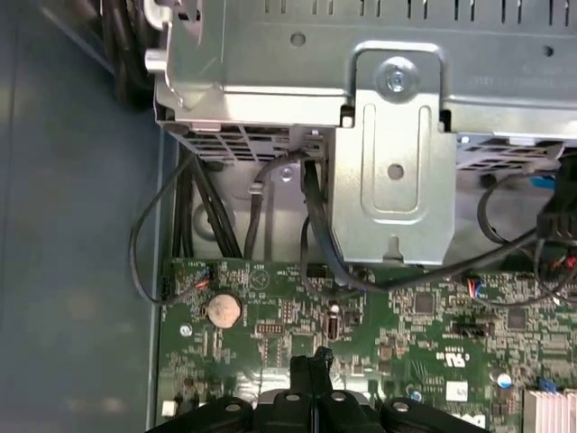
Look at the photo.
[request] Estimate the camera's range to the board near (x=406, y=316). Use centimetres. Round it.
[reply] Looks like 22 cm.
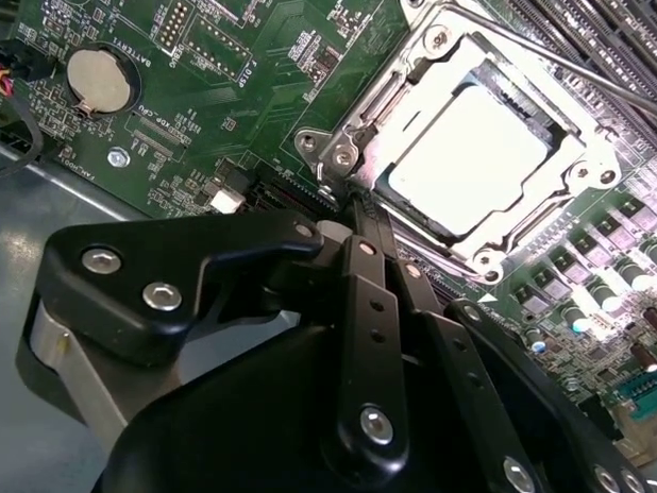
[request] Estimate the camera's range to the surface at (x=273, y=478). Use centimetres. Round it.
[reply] Looks like 6 cm.
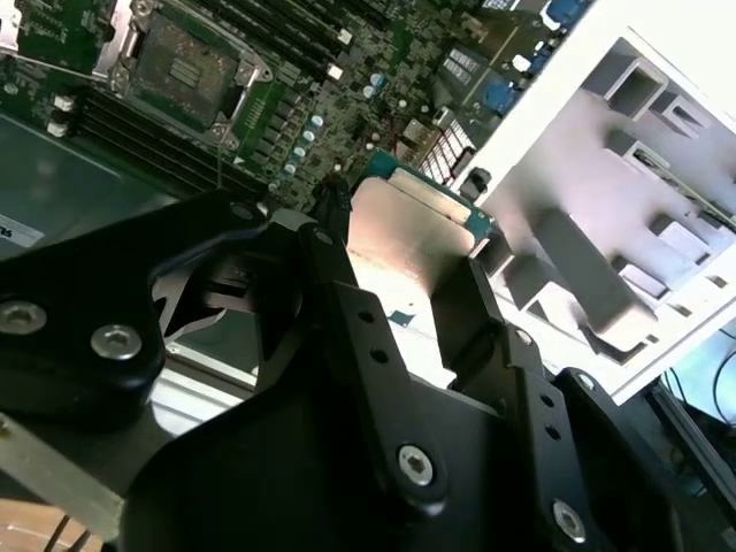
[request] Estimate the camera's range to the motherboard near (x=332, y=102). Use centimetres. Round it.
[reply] Looks like 32 cm.
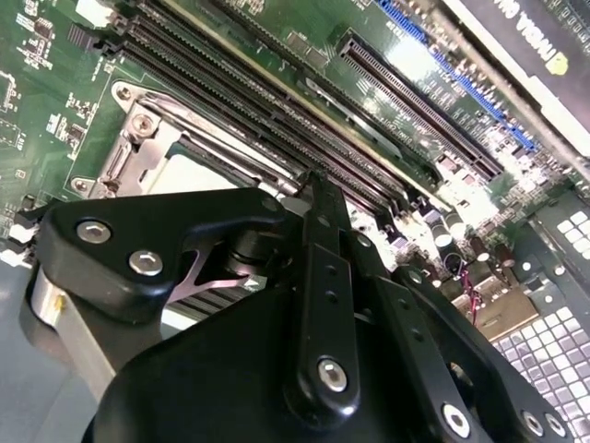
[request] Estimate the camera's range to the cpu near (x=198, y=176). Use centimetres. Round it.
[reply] Looks like 16 cm.
